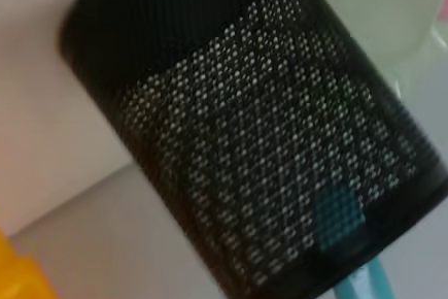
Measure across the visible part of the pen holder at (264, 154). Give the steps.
Actual size ~ 7.2 cm
Edge pixels: (147, 178), (347, 32)
Apparent size = sqrt((347 - 147)**2 + (178 - 32)**2) = 248 px
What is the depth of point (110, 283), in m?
0.352
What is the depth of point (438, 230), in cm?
40.0
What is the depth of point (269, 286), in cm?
16.4
